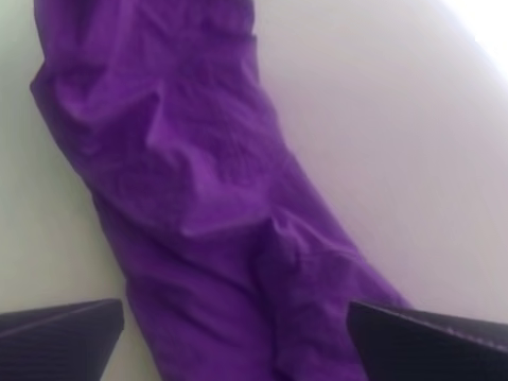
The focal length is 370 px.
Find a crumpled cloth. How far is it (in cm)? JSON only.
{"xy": [227, 272], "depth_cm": 20.3}
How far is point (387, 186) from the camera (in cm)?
26.3
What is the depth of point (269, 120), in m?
0.217
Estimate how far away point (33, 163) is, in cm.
26.2
